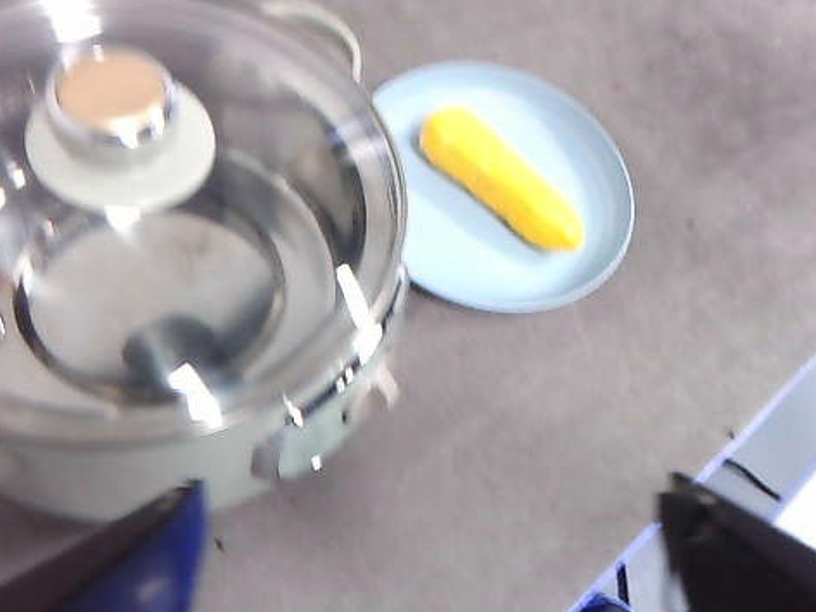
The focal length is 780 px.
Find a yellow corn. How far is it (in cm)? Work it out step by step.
Location: (500, 178)
Edges: (428, 117), (580, 245)
Apparent size = √((580 − 428)² + (245 − 117)²) = 199 px
True size ≈ 13.3 cm
Depth = focal length × true size ÷ apparent size = 780 × 13.3 ÷ 199 = 52.1 cm
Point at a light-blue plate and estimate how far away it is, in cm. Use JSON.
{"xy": [586, 246], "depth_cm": 53.6}
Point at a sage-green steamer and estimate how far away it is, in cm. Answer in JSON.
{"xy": [78, 465], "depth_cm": 30.9}
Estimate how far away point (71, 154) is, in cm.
30.7
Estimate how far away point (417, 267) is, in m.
0.506
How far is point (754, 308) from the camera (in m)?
0.550
